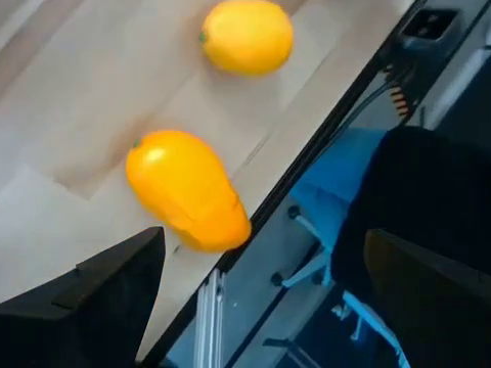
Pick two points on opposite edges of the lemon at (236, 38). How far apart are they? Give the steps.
True span ≈ 6.1 cm
Edges: (202, 38), (294, 38)
Span in the image = 294 − 202 = 92 px
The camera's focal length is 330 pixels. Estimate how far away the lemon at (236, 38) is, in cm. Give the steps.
Distance from the camera = focal length × true span / span in the image = 330 × 6.1 / 92 = 21.9 cm
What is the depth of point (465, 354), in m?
0.067
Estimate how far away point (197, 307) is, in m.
0.308
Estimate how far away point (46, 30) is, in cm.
17.4
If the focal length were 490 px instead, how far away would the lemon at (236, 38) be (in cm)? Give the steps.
Distance from the camera = focal length × true span / span in the image = 490 × 6.1 / 92 = 32.5 cm
